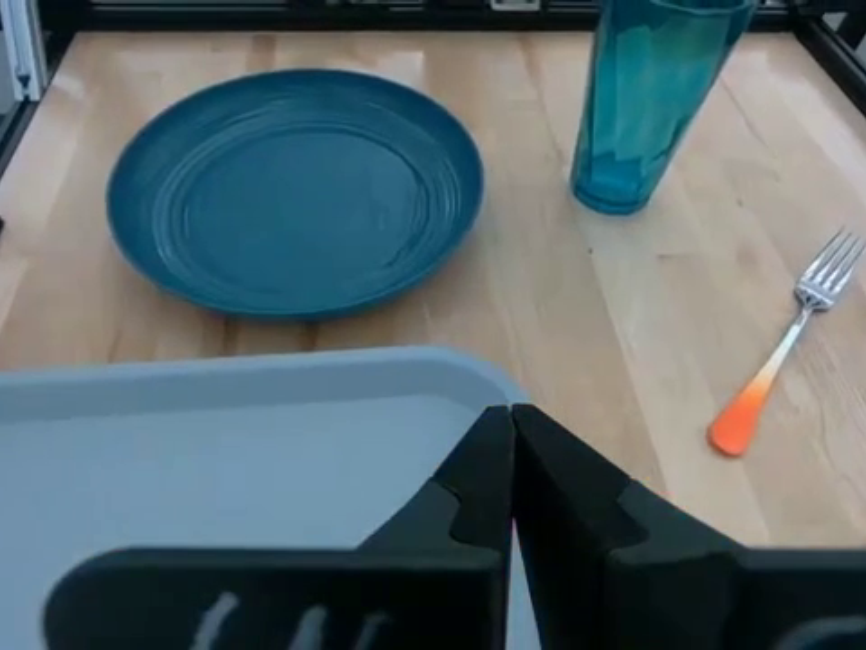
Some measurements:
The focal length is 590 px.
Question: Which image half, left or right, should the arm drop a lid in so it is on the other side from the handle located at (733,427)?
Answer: left

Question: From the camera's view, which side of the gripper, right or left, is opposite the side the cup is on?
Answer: left

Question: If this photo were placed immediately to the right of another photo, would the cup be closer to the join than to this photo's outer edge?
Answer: no

